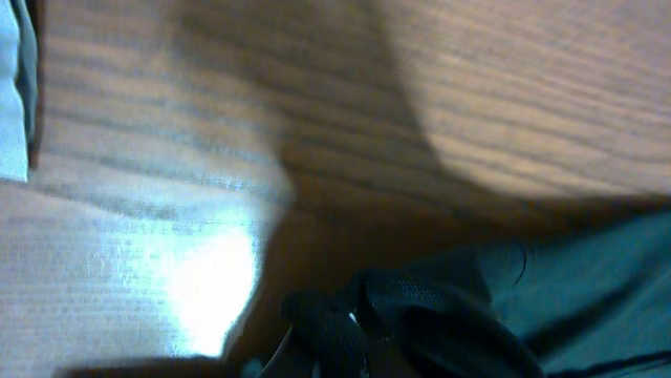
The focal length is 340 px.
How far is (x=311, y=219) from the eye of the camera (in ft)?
0.568

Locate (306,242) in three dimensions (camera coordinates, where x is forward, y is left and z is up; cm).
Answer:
(17.6, 1.6, -2.7)

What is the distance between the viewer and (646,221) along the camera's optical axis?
23.8cm

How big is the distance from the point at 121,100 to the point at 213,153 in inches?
1.58

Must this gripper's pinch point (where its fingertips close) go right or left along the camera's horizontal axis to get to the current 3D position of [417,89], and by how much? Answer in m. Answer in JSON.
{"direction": "right", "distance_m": 0.041}

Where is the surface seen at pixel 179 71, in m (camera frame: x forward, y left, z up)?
(0.138, 0.064, 0.048)

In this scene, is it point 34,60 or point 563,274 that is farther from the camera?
point 563,274

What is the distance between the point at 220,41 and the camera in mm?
139

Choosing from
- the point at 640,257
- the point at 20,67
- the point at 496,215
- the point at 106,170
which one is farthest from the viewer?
the point at 640,257

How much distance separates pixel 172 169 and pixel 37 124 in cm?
4.9

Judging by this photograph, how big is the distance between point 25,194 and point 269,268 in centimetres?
10.5

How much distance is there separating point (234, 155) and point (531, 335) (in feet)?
0.773

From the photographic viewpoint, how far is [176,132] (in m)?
0.143

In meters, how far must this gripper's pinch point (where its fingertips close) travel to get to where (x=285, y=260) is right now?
0.085

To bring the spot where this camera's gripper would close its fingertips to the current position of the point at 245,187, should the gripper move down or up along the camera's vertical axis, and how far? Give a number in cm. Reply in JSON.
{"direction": "up", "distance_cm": 3.5}

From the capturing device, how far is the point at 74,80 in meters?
0.128

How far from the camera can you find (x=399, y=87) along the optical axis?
16.7 cm

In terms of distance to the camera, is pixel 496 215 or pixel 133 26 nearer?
pixel 133 26

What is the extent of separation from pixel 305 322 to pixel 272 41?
118 mm

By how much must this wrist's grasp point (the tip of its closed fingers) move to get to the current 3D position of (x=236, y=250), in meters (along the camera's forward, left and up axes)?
(0.071, 0.048, 0.004)

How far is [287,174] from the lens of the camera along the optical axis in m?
0.163

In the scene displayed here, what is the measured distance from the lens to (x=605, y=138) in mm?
218

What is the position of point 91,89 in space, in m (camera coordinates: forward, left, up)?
(0.130, 0.095, 0.039)

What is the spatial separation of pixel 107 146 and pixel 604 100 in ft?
0.889

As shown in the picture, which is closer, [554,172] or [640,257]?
[554,172]

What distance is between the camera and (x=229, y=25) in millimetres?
138

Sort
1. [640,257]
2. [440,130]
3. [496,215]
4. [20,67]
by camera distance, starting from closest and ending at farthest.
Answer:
[20,67], [440,130], [496,215], [640,257]
